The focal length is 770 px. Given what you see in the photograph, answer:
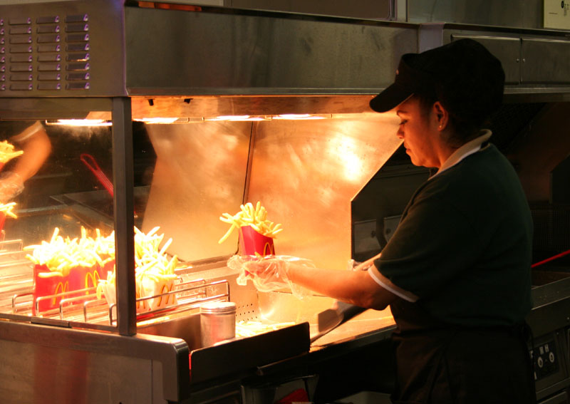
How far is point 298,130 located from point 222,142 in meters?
0.28

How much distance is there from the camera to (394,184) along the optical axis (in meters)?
2.88

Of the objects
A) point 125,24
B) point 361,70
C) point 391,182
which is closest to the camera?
point 125,24

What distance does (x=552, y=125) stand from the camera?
11.5 feet

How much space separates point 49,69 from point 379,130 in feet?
3.98

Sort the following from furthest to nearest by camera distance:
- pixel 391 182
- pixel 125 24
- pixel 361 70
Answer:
1. pixel 391 182
2. pixel 361 70
3. pixel 125 24

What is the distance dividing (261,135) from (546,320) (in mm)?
1309

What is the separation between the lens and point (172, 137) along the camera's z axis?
2.66 m

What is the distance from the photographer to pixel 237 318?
2.79 m

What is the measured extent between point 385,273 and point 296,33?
0.72 metres

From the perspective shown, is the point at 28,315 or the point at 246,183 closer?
the point at 28,315

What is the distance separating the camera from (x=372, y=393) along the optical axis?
7.97 ft

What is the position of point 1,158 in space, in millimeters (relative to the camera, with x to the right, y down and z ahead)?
(-728, -111, 1973)

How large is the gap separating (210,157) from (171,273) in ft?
2.46

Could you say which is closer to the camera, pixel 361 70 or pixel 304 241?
pixel 361 70

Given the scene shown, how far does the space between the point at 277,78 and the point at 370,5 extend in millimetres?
565

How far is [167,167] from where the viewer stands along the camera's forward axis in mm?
2660

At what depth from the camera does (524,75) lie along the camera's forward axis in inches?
110

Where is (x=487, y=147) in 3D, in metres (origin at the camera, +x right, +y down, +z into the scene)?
(0.49, -0.13, 1.86)

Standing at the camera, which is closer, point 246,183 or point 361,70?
point 361,70

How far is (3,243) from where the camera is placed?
2.05 m

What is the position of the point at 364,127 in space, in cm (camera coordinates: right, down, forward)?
(28, -26, 268)

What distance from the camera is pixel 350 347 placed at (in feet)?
7.43
